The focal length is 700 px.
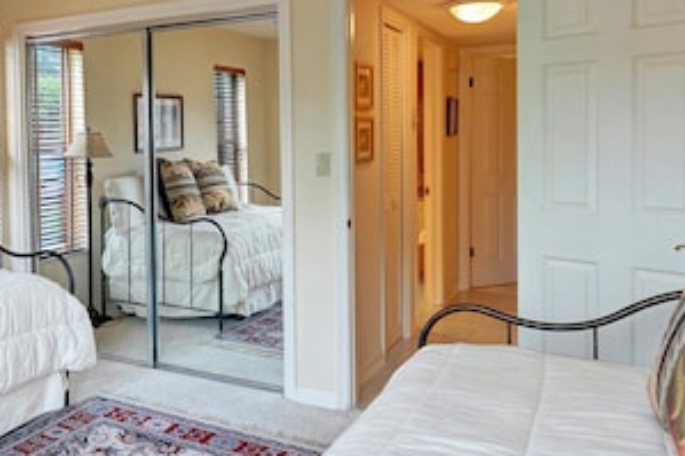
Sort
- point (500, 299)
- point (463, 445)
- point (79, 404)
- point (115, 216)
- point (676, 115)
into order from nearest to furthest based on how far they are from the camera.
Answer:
1. point (463, 445)
2. point (676, 115)
3. point (79, 404)
4. point (115, 216)
5. point (500, 299)

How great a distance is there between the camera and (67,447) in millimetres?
2987

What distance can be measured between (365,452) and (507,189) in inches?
215

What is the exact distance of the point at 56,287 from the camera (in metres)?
3.23

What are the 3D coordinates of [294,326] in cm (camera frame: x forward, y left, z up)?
(379, 28, -50)

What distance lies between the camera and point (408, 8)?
4624 millimetres

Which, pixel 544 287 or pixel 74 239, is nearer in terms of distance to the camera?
pixel 544 287

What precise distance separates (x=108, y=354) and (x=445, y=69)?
3.69 meters

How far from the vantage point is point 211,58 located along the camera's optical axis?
389 cm

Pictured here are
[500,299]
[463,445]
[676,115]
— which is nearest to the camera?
[463,445]

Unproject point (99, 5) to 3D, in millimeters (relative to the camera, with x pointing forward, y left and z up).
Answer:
(3940, 1463, 1343)

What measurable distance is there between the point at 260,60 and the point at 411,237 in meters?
1.84

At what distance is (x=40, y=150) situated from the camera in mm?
4262

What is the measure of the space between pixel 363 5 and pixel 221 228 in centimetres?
149

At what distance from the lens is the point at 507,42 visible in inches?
250

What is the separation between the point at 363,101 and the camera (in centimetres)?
384

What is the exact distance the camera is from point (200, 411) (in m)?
3.53

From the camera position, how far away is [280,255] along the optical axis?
4036mm

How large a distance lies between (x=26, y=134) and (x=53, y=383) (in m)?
1.81

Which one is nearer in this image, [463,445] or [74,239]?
[463,445]

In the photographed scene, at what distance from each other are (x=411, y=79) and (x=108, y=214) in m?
2.27

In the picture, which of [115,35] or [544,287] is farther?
[115,35]

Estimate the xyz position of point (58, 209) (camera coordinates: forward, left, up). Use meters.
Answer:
(4.26, 1.82, 0.10)
